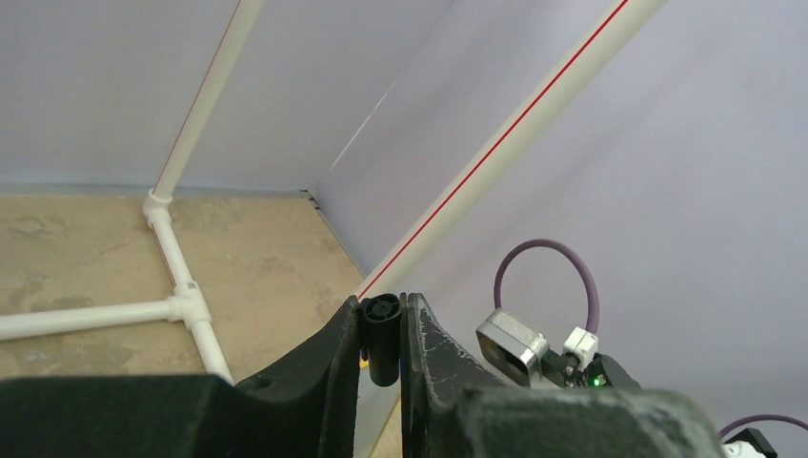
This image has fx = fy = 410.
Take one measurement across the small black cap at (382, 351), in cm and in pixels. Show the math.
Actual size ≈ 3.2 cm
Edge pixels: (379, 294), (384, 387)
Size in the image = √((384 − 379)² + (387 − 294)²) = 93 px
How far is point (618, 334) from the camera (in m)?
0.70
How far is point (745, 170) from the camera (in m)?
0.59
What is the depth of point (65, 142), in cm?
56.6
